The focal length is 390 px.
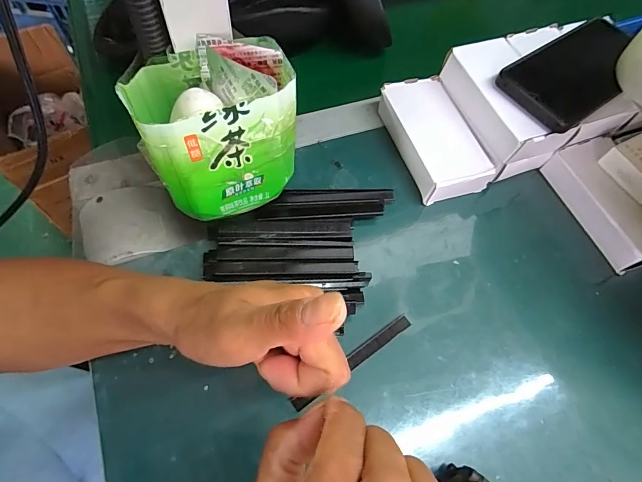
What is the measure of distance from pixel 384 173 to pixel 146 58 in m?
0.225

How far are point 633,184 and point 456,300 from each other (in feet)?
0.641

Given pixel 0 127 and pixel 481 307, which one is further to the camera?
pixel 0 127

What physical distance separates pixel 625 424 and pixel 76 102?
1.326 meters

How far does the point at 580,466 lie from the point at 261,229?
0.971 ft

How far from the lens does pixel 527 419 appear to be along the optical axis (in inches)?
11.43

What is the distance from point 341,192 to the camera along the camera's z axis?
36.6 centimetres

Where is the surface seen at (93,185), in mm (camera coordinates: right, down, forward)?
(-208, -50, 350)

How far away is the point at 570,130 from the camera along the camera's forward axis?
35.2cm

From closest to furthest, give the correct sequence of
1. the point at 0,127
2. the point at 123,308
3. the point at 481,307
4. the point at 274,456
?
the point at 274,456 → the point at 123,308 → the point at 481,307 → the point at 0,127

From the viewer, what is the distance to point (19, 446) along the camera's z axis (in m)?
0.346

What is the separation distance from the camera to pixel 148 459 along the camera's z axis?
0.843 feet

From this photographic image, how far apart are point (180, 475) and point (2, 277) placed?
18.0cm

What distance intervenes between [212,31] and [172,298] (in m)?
0.176

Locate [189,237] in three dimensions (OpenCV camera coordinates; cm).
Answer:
(-11.4, -0.3, 33.3)

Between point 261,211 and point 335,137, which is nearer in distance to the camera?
point 261,211

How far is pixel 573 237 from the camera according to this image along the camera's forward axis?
0.371 m

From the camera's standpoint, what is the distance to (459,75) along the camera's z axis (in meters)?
0.383

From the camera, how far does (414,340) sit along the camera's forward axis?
308mm

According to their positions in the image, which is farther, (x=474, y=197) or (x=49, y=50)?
(x=49, y=50)

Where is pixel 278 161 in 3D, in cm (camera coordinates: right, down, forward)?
(-3.1, -5.7, 27.9)

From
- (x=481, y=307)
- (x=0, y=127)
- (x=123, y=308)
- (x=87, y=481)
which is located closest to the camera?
(x=123, y=308)

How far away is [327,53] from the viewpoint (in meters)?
0.471
